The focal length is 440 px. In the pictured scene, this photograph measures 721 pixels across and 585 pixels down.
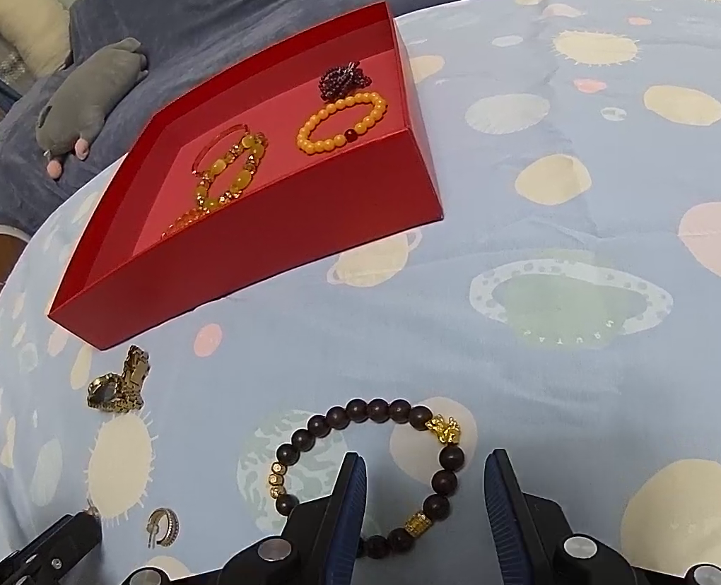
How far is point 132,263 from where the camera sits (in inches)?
7.89

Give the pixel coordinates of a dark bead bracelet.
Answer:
(379, 408)

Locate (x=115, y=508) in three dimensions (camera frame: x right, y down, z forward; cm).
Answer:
(-13.2, 10.3, 18.1)

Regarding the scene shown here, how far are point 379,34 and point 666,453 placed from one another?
0.363m

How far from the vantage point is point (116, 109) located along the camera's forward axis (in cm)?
102.7

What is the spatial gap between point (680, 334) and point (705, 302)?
0.059 ft

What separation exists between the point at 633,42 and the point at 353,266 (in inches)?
10.25

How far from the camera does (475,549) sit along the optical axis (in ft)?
0.359

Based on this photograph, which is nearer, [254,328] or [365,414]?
[365,414]

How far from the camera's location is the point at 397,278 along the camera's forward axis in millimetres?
182

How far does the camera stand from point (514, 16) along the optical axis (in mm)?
314

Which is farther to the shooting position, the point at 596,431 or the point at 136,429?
the point at 136,429

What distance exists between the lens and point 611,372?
122mm

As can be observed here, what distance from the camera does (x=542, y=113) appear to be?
21.3cm

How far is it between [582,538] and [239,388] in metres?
0.152

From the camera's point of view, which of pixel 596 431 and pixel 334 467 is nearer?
pixel 596 431

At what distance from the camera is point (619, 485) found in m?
0.101

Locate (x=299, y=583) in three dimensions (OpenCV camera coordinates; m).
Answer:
(-0.013, 0.053, 0.068)
